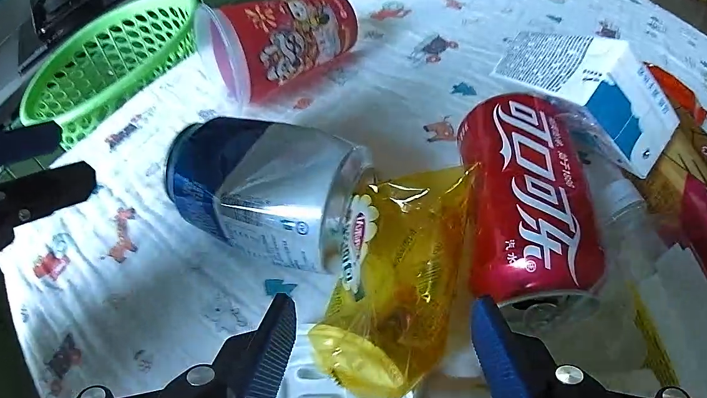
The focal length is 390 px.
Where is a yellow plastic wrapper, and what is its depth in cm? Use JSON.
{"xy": [379, 337], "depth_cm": 12.2}
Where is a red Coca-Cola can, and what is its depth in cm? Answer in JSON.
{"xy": [538, 249], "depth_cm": 13.8}
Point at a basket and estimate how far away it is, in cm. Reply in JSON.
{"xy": [129, 46], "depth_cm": 46.5}
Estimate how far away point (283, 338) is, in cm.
9.8
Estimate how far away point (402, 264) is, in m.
0.138
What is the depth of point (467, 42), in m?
0.322
